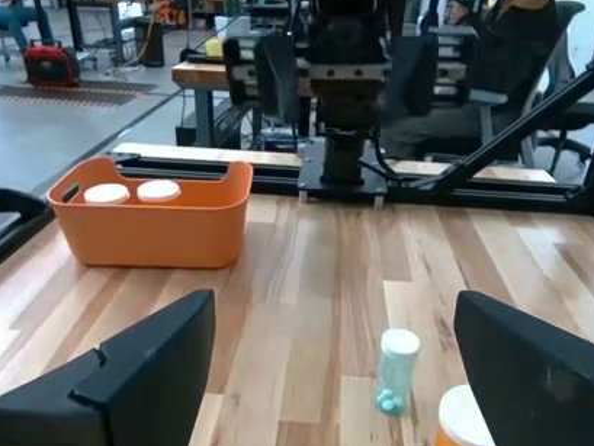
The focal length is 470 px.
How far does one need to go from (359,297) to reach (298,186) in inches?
9.59

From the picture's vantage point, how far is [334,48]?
35.9 centimetres

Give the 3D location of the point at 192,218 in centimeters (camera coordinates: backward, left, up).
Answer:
(-46.2, 10.2, 0.4)

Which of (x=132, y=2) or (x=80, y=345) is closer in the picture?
(x=80, y=345)

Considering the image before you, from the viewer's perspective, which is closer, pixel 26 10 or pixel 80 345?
pixel 80 345

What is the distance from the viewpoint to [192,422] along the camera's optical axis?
3.54 inches

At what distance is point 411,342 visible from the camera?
320mm

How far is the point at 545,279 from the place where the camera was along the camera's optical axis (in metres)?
0.50

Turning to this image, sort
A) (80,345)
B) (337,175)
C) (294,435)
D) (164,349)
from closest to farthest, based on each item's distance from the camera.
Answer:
(164,349) → (294,435) → (80,345) → (337,175)

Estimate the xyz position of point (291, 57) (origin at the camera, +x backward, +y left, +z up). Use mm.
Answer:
(-354, 4, 124)

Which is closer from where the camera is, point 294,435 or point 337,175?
point 294,435

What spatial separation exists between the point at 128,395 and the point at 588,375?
0.212 ft

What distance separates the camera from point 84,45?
518.5cm

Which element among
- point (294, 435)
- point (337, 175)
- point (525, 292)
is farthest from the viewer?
point (337, 175)

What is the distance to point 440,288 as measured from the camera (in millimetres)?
484

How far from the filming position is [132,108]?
413.1cm

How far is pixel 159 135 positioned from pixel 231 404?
343.1 cm

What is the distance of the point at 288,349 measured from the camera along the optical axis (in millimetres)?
397

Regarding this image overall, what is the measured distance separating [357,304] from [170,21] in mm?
5700

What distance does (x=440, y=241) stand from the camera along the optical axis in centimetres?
57.3

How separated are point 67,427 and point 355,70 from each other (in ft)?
1.13

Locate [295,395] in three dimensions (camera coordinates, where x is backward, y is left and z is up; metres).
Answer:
(-0.353, 0.001, -0.131)

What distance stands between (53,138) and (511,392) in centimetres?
381.4
